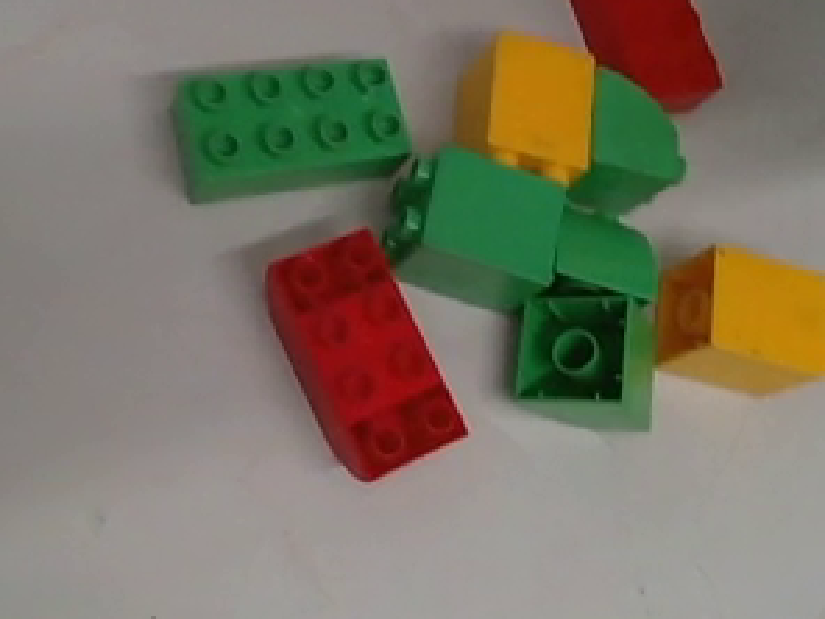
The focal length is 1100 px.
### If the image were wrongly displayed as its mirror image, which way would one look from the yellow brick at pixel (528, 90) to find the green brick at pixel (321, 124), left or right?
right

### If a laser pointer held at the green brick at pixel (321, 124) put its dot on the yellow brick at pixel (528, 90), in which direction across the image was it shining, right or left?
right

